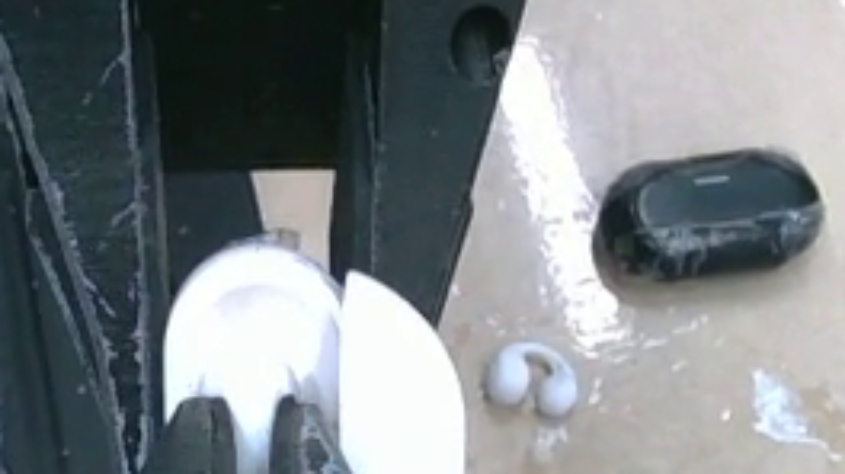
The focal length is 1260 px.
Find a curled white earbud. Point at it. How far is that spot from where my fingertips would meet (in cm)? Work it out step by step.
Where the fingertips would meet: at (256, 421), depth ~ 14.9 cm
Curled white earbud: at (523, 369), depth ~ 39.1 cm
Forward = object depth - fingertip depth = 39.1 - 14.9 = 24.2 cm
Right of the fingertips ~ 8.0 cm
Down from the fingertips ~ 1.3 cm
Distance = sqrt(forward**2 + right**2 + down**2) = sqrt(24.2**2 + 8.0**2 + 1.3**2) = 25.5 cm
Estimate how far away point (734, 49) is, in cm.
42.4
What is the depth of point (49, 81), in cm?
15.3
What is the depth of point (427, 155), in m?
0.158
